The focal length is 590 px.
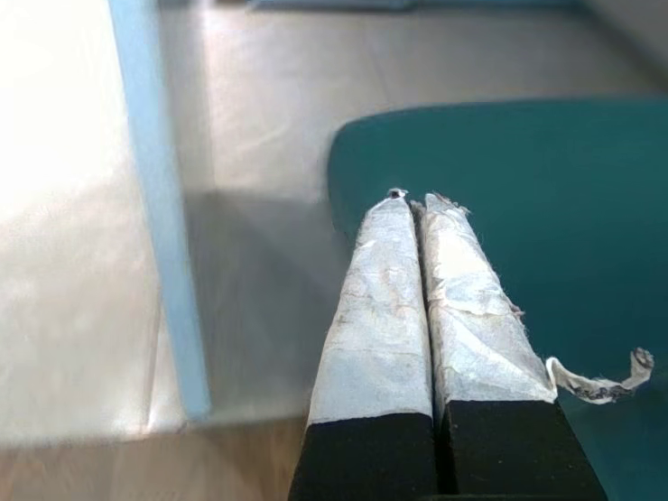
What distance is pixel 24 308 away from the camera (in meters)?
1.082

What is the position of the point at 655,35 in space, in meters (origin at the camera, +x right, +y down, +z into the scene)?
(1.127, -0.753, 1.985)

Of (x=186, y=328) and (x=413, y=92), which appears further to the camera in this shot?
(x=413, y=92)

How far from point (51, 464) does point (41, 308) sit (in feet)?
1.052

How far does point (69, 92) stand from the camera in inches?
65.30

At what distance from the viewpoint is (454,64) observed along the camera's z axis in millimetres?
1986

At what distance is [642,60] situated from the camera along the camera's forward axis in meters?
2.077

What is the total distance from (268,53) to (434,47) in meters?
0.597

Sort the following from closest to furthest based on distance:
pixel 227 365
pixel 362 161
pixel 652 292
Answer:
pixel 652 292 < pixel 362 161 < pixel 227 365

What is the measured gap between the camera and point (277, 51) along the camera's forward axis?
6.386 ft

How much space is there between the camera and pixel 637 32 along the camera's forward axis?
2.080 metres

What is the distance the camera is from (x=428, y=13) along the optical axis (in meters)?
2.305

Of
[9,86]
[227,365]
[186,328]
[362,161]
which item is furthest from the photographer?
[9,86]

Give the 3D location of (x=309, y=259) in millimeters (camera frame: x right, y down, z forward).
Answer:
(-50, 18, 1224)

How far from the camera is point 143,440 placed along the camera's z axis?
2.980 feet

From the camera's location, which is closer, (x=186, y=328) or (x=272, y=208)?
(x=186, y=328)

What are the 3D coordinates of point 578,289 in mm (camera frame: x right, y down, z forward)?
(143, 23, 337)

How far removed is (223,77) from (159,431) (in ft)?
3.877

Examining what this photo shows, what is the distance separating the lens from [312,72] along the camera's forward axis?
1855 mm

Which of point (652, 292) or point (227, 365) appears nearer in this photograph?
point (652, 292)

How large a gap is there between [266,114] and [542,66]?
1.039 metres

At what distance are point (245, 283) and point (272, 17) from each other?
4.475 feet

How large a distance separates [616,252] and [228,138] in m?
1.292
